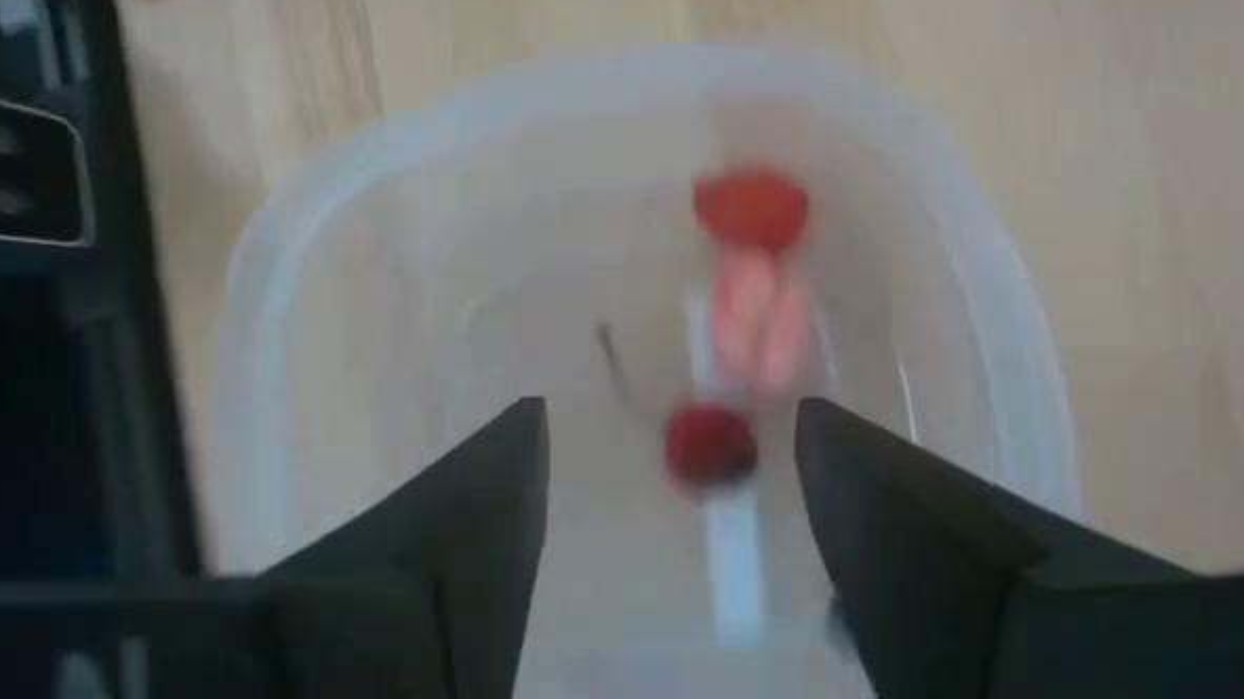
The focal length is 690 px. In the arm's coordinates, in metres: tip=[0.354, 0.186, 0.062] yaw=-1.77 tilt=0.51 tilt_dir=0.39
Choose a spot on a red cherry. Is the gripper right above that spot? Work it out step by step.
Red cherry: at (710, 436)
Going straight down, the gripper lands at: (727, 410)
Error right in the image ≈ -0.004 m
Error up in the image ≈ -0.006 m
Image right, in the arm's axes = (cos(yaw), sin(yaw)) = (cos(-1.77), sin(-1.77)) = (-0.198, -0.980)
Image up, in the arm's axes = (-sin(yaw), cos(yaw)) = (0.980, -0.198)
Move = error right × image right + error up × image up = -0.004 × (-0.198, -0.980) + (-0.006) × (0.980, -0.198) = (-0.005, 0.005) m
Target = tip + move = (0.354, 0.186) + (-0.005, 0.005) = (0.349, 0.191) m
Distance to move = √((-0.005)² + 0.005²) = 0.007 m
Lined up (within 0.02 m)? 0.007 < 0.02, so yes
